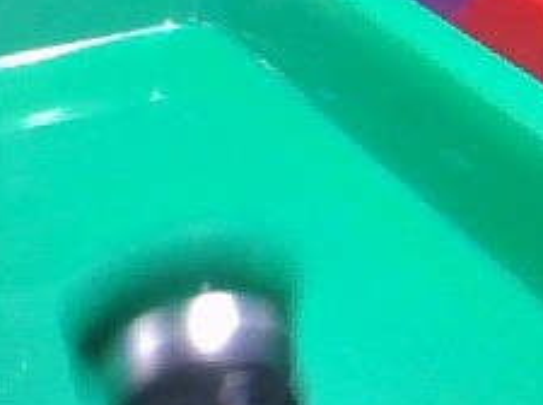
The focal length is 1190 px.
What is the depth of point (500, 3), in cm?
35.9
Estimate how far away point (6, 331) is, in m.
0.234
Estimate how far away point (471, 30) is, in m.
0.347
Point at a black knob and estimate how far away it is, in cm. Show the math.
Position in the image: (211, 389)
Edges: (108, 400), (292, 370)
Size in the image = √((292 − 108)² + (400 − 370)²) = 186 px
Actual size ≈ 3.0 cm
Distance from the camera = focal length × actual size ÷ size in the image = 1190 × 3.0 ÷ 186 = 19.2 cm
